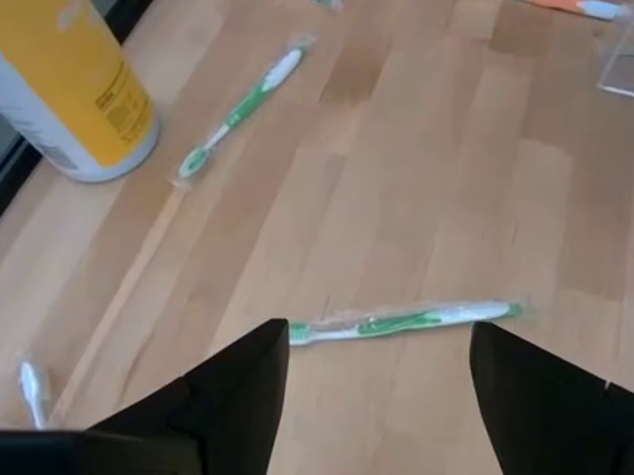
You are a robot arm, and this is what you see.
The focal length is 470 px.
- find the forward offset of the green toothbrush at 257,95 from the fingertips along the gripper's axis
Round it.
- Around 38 cm.
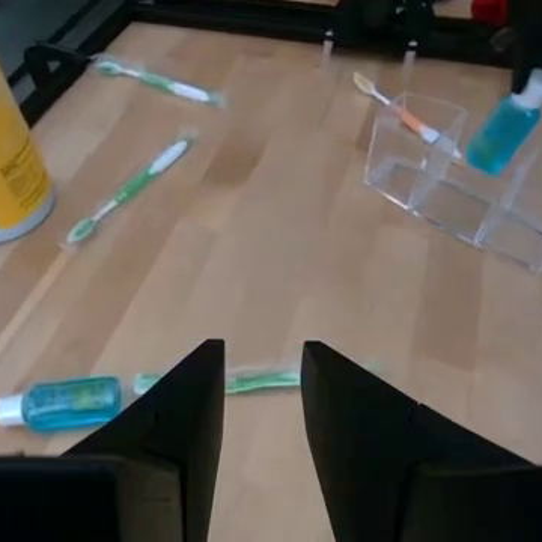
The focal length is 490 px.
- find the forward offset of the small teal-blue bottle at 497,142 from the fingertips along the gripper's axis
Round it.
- Around 32 cm.
